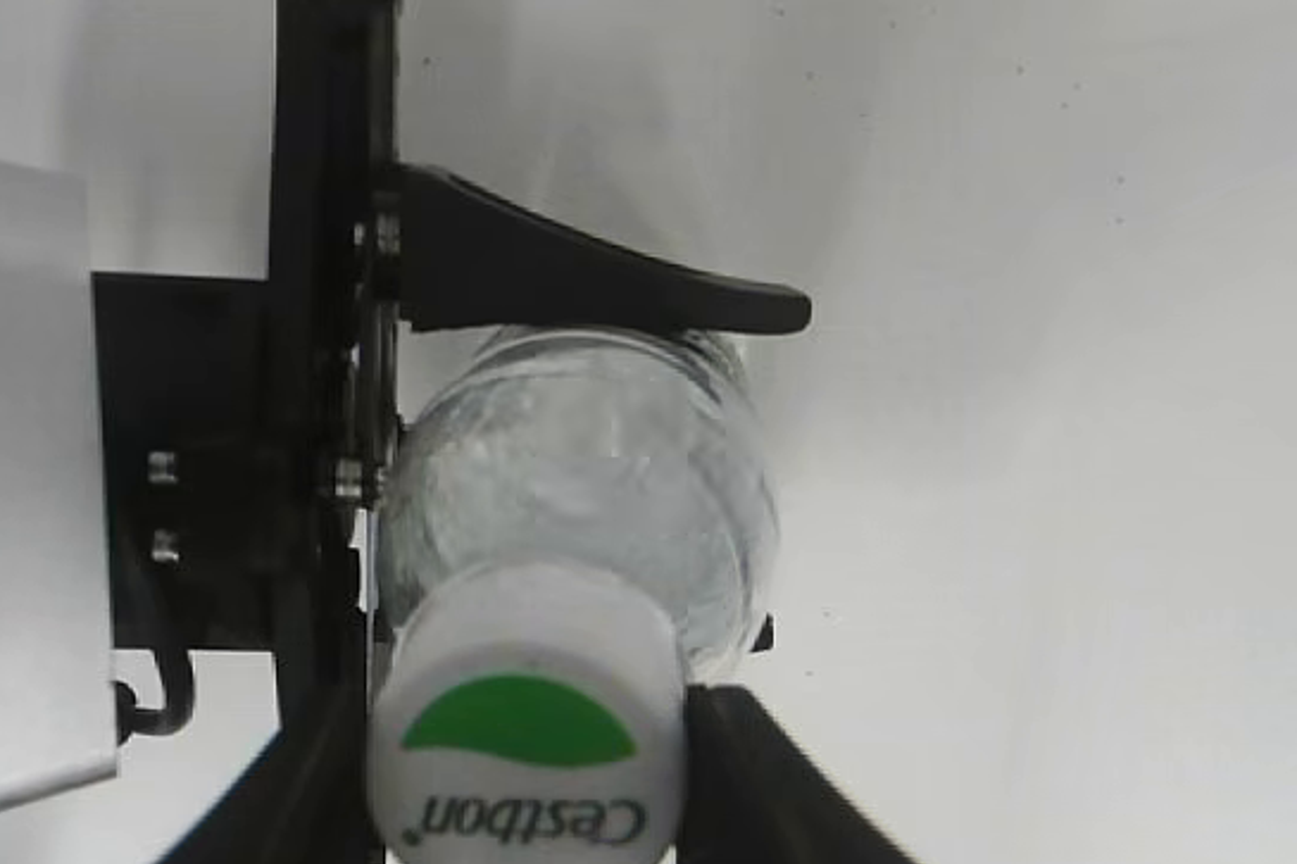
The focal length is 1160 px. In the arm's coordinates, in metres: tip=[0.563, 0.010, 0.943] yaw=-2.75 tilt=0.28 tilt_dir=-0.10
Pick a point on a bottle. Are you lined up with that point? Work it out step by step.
Bottle: at (579, 524)
Spot straight below the gripper: (529, 773)
Offset right in the picture ≈ -0.003 m
Offset up in the picture ≈ 0.014 m
Picture right, in the arm's axes = (cos(yaw), sin(yaw)) = (cos(-2.75), sin(-2.75)) = (-0.924, -0.382)
Picture up, in the arm's axes = (-sin(yaw), cos(yaw)) = (0.382, -0.924)
Move = offset right × picture right + offset up × picture up = -0.003 × (-0.924, -0.382) + 0.014 × (0.382, -0.924) = (0.008, -0.012) m
Target = tip + move = (0.563, 0.010) + (0.008, -0.012) = (0.571, -0.002) m
Length of the move = √(0.008² + (-0.012)²) = 0.014 m
Lined up (within 0.02 m)? 0.014 < 0.02, so yes
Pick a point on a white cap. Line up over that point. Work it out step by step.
White cap: at (527, 720)
Spot straight below the gripper: (529, 773)
Offset right in the picture ≈ 0.003 m
Offset up in the picture ≈ 0.012 m
Picture right, in the arm's axes = (cos(yaw), sin(yaw)) = (cos(-2.75), sin(-2.75)) = (-0.924, -0.382)
Picture up, in the arm's axes = (-sin(yaw), cos(yaw)) = (0.382, -0.924)
Move = offset right × picture right + offset up × picture up = 0.003 × (-0.924, -0.382) + 0.012 × (0.382, -0.924) = (0.002, -0.012) m
Target = tip + move = (0.563, 0.010) + (0.002, -0.012) = (0.565, -0.002) m
Length of the move = √(0.002² + (-0.012)²) = 0.012 m
Lined up before the move (within 0.02 m)? 0.012 < 0.02, so yes
